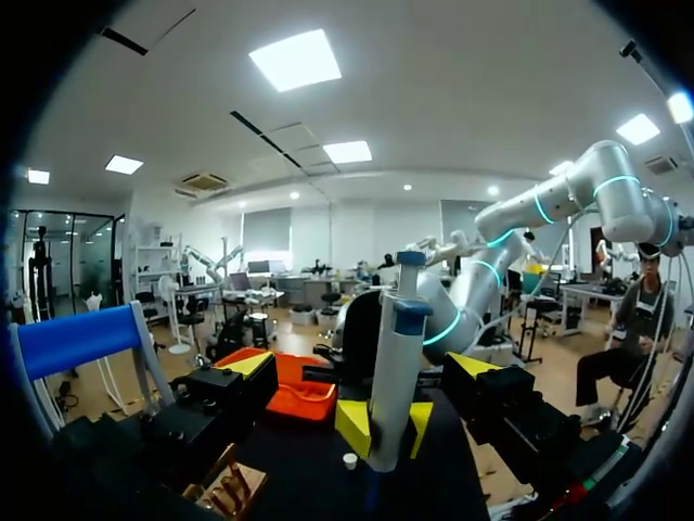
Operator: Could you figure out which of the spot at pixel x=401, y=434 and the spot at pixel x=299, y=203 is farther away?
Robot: the spot at pixel x=299, y=203
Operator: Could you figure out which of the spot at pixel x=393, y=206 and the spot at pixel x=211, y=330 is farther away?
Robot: the spot at pixel x=393, y=206
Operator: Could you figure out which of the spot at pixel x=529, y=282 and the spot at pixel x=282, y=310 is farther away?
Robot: the spot at pixel x=282, y=310
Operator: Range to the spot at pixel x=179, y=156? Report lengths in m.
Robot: 2.19m
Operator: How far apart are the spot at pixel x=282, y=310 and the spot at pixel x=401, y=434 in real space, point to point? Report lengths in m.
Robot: 5.04m
